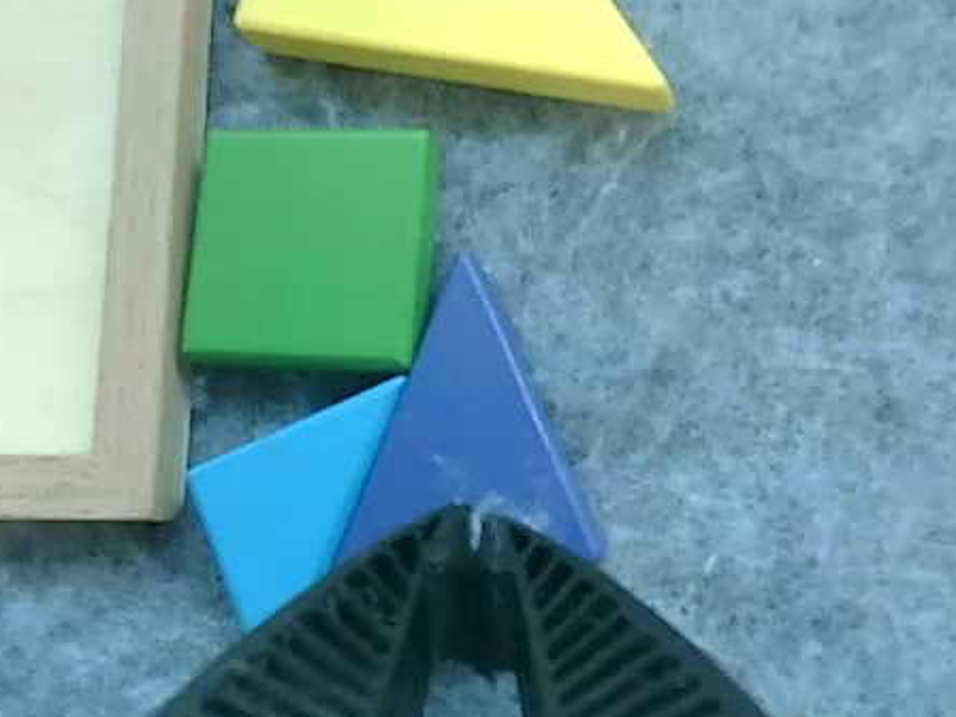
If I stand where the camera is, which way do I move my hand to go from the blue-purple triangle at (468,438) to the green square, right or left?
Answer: Left
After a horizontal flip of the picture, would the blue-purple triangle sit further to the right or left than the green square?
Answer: Left
